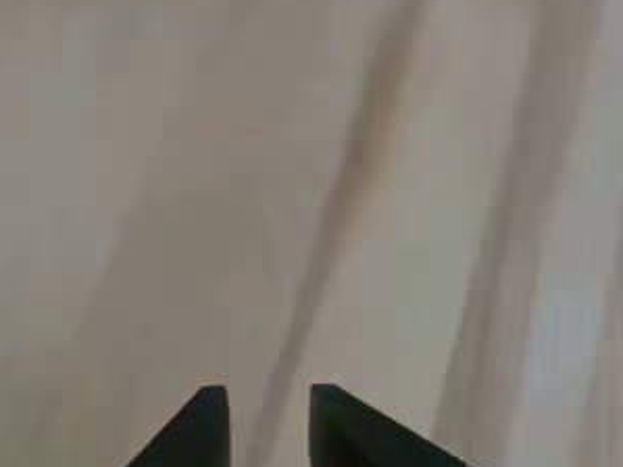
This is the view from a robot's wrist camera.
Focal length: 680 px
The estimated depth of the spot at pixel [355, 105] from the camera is 20.2 centimetres.
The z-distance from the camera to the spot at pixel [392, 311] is 19.1 centimetres.
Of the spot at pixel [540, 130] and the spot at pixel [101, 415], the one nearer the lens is the spot at pixel [101, 415].
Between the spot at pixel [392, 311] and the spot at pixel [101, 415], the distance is 8.5 centimetres.
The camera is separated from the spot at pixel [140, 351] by 15.7 centimetres.
